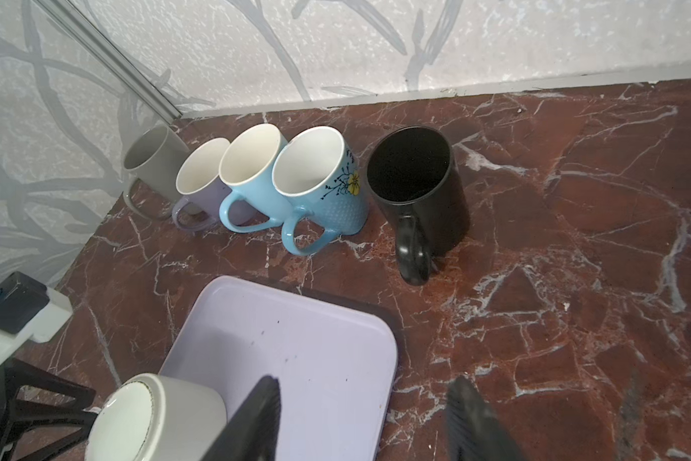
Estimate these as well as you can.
[request] Robot, how far forward along the approach axis is the black mug near 412,172 from your fingertips?
[A] 12.5 cm [B] 24.9 cm
[reply] B
[request] Give the horizontal offset in the image from the fingertips to the black mug near 412,172.
[A] right: 5.8 cm [B] left: 5.8 cm
[reply] A
[request] Forward gap along the gripper's pointing direction between gripper tips and the handle near 412,250?
[A] 16.8 cm [B] 99.9 cm [C] 30.5 cm [D] 55.2 cm
[reply] A
[request] Could you tell me how far to the left or right the handle near 412,250 is from the fingers?
[A] left: 4.7 cm [B] right: 4.7 cm
[reply] B
